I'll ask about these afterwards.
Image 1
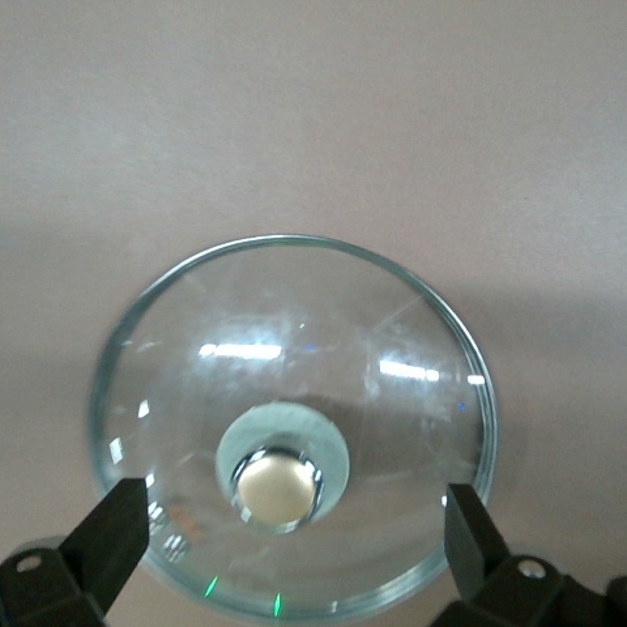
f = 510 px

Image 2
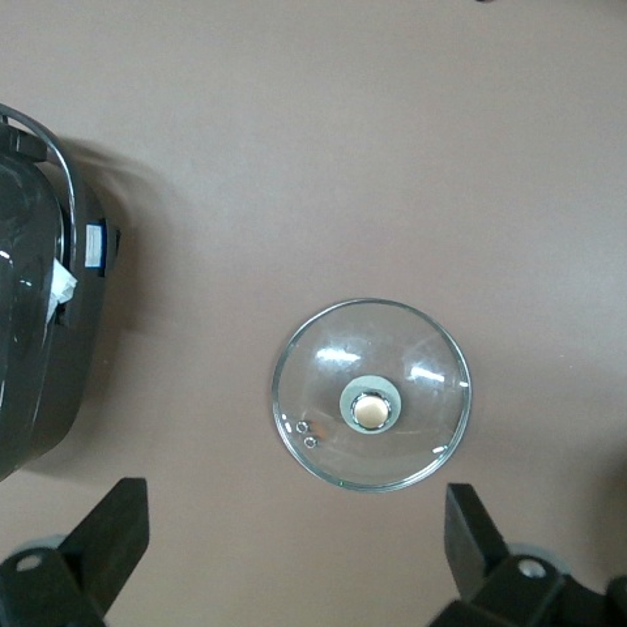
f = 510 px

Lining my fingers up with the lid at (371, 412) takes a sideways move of 5.6 centimeters right.
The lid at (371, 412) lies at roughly 56.2 centimeters from the camera.
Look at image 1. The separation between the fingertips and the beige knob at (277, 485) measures 8.4 centimeters.
